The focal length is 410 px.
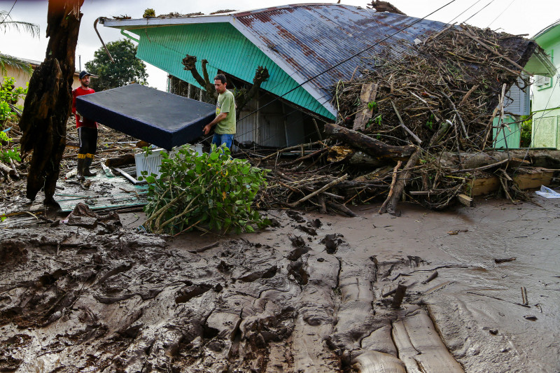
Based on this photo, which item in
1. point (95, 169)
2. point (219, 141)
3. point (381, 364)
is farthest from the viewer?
point (95, 169)

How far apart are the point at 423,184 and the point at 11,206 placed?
6693 mm

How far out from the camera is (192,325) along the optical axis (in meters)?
2.97

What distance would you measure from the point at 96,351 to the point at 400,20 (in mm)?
16108

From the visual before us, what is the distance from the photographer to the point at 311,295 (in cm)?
354

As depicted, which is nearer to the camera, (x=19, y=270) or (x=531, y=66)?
(x=19, y=270)

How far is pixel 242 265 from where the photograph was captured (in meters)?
4.25

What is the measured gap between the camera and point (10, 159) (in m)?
8.12

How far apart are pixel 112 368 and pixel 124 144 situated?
12.5 metres

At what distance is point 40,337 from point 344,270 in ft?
8.84

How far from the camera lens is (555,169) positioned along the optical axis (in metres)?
9.03

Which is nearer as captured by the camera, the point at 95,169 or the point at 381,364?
the point at 381,364

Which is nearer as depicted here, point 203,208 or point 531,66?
point 203,208

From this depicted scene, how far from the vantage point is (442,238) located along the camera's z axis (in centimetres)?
544

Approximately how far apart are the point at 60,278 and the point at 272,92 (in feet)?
27.5

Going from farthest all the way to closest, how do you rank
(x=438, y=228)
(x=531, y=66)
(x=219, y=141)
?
1. (x=531, y=66)
2. (x=219, y=141)
3. (x=438, y=228)

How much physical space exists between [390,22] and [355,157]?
980 centimetres

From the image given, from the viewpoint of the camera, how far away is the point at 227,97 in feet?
23.6

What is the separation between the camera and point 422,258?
4.54 metres

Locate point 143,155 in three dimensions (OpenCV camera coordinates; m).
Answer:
(-2.63, -0.60, 7.84)

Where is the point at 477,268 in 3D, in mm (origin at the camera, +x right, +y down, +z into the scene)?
(2055, 854, 4234)

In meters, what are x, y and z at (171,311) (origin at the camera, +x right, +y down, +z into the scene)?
(-0.85, 0.97, 3.16)

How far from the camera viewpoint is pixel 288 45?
428 inches
